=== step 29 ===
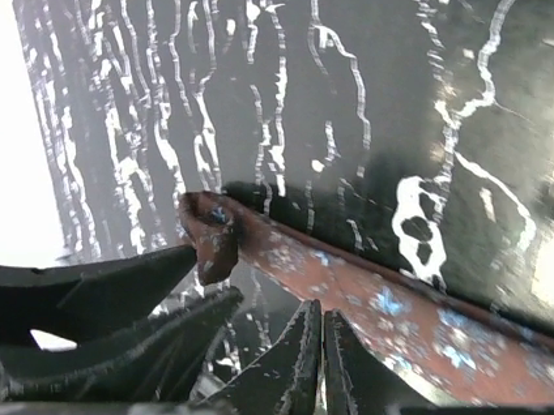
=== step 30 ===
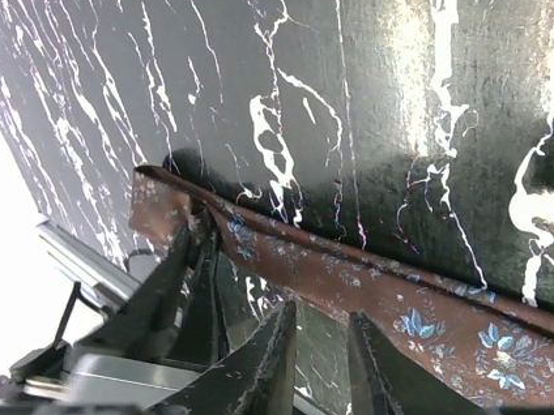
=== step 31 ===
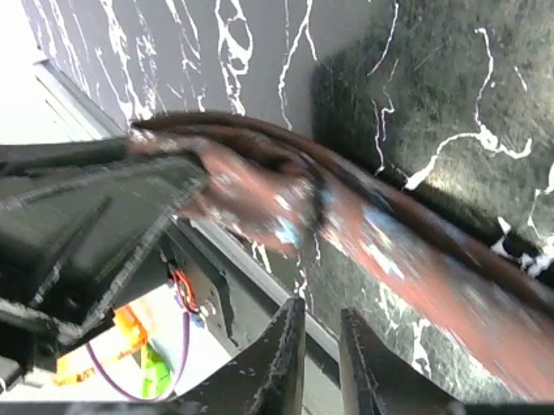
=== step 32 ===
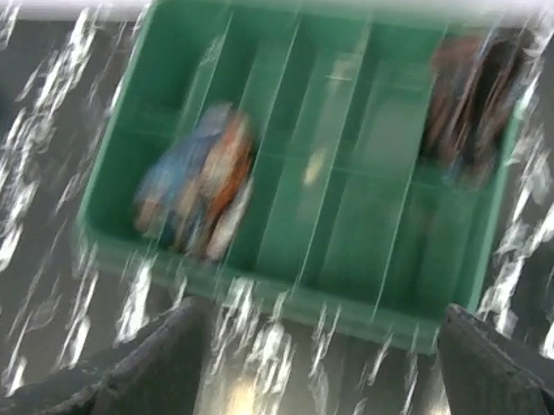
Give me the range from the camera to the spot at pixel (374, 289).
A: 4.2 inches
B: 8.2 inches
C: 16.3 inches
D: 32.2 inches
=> C
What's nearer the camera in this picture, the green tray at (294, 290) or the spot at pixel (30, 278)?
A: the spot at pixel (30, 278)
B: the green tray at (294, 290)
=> B
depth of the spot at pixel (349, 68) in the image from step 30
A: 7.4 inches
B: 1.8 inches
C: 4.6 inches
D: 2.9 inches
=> A
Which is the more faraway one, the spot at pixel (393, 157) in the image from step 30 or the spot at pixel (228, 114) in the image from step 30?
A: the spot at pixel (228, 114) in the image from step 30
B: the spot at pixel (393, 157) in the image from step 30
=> A
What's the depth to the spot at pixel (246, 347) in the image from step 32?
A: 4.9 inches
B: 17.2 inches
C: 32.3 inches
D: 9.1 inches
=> B
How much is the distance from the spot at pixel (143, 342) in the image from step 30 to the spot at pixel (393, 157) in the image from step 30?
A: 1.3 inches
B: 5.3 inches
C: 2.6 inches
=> B
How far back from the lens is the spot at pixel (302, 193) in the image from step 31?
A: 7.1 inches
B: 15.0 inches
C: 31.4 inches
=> A
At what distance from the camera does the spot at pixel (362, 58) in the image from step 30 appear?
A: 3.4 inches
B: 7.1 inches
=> B
